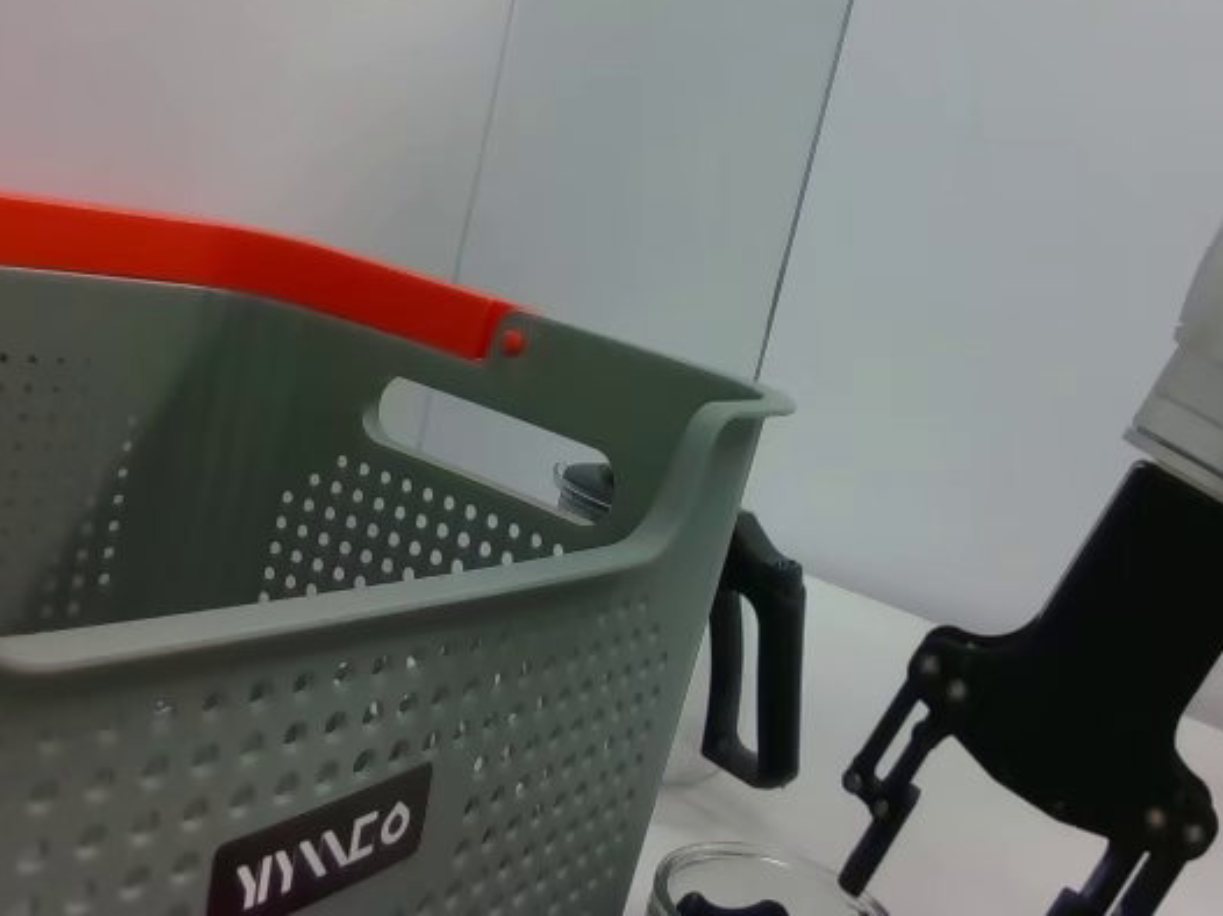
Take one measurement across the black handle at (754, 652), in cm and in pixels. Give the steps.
True size ≈ 10.4 cm
Edge pixels: (749, 784), (759, 524)
Size in the image = √((759 − 749)² + (784 − 524)²) = 260 px
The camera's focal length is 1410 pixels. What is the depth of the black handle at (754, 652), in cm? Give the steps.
Distance = focal length × true size / size in the image = 1410 × 10.4 / 260 = 56.4 cm
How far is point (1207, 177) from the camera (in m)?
0.89
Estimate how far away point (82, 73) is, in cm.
48.3
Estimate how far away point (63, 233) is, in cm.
47.7
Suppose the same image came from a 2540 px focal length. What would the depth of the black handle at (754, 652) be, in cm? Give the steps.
Distance = focal length × true size / size in the image = 2540 × 10.4 / 260 = 101.6 cm
